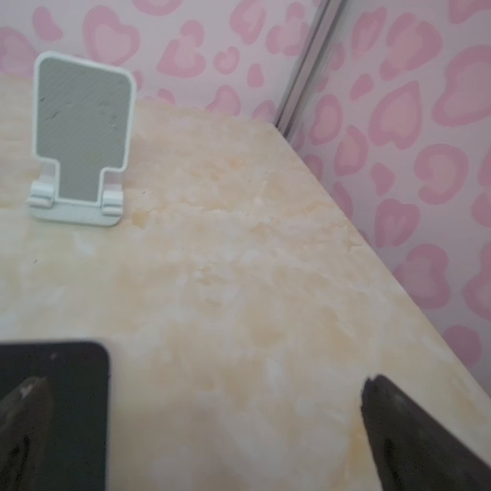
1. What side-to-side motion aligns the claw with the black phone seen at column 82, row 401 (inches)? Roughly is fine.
2 in left
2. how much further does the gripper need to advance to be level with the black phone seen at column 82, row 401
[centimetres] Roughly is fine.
4 cm
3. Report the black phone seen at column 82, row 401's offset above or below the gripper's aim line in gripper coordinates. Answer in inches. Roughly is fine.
2 in down
